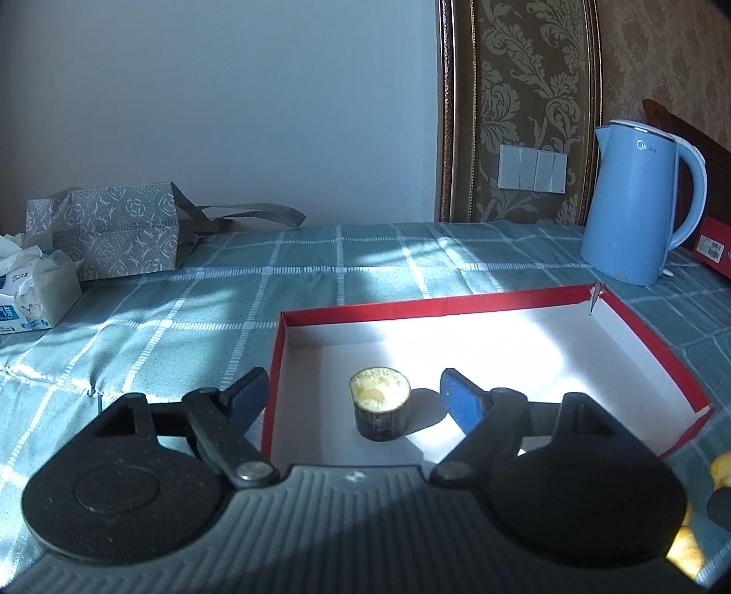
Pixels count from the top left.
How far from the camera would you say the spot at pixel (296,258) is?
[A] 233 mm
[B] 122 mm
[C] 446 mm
C
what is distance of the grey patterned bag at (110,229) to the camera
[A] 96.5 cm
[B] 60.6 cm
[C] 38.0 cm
C
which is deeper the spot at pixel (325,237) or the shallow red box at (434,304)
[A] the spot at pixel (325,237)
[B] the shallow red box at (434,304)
A
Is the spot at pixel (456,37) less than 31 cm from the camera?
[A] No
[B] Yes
A
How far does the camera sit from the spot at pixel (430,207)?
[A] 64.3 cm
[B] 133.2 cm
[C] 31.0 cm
A
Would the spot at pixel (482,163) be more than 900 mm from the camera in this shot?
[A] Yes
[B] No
B
